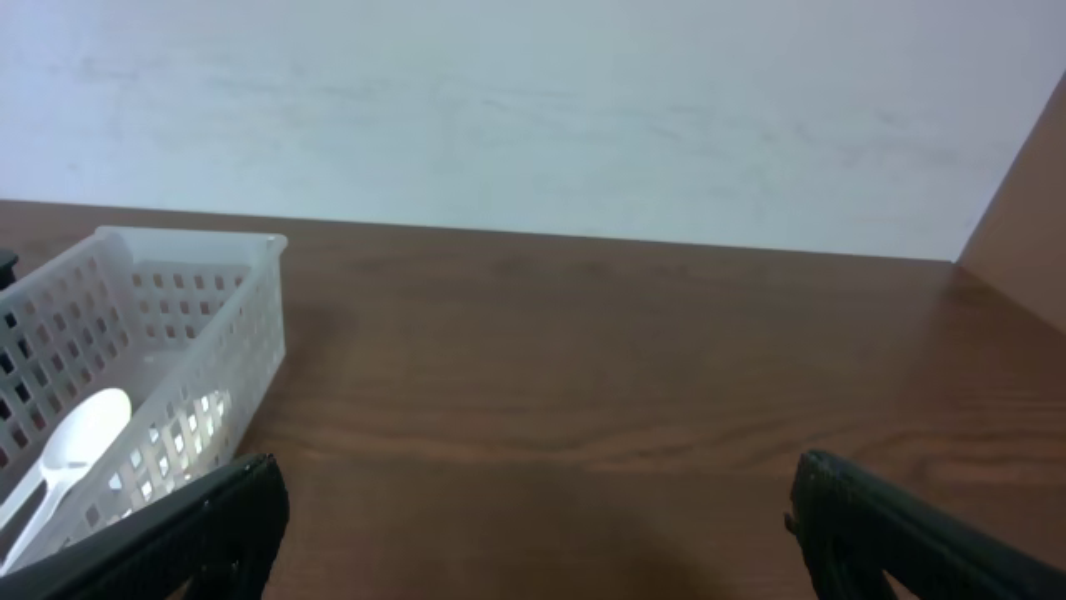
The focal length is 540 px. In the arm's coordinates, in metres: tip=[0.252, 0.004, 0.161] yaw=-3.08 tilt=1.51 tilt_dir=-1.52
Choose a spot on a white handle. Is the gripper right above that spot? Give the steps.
White handle: at (30, 480)
Where the gripper would land: below the picture
Offset right in the picture ≈ -0.242 m
Offset up in the picture ≈ 0.125 m
Picture right, in the arm's axes = (cos(yaw), sin(yaw)) = (cos(-3.08), sin(-3.08)) = (-0.998, -0.062)
Picture up, in the arm's axes = (-sin(yaw), cos(yaw)) = (0.062, -0.998)
Move = offset right × picture right + offset up × picture up = -0.242 × (-0.998, -0.062) + 0.125 × (0.062, -0.998) = (0.249, -0.110) m
Target = tip + move = (0.252, 0.004) + (0.249, -0.110) = (0.501, -0.106) m
Length of the move = √(0.249² + (-0.110)²) = 0.272 m
Lined up (within 0.02 m)? 0.272 ≥ 0.02, so no
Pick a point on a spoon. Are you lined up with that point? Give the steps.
Spoon: at (90, 427)
Where the gripper would land: below the picture
Offset right in the picture ≈ -0.237 m
Offset up in the picture ≈ 0.160 m
Picture right, in the arm's axes = (cos(yaw), sin(yaw)) = (cos(-3.08), sin(-3.08)) = (-0.998, -0.062)
Picture up, in the arm's axes = (-sin(yaw), cos(yaw)) = (0.062, -0.998)
Move = offset right × picture right + offset up × picture up = -0.237 × (-0.998, -0.062) + 0.160 × (0.062, -0.998) = (0.246, -0.145) m
Target = tip + move = (0.252, 0.004) + (0.246, -0.145) = (0.498, -0.141) m
Length of the move = √(0.246² + (-0.145)²) = 0.286 m
Lined up (within 0.02 m)? 0.286 ≥ 0.02, so no
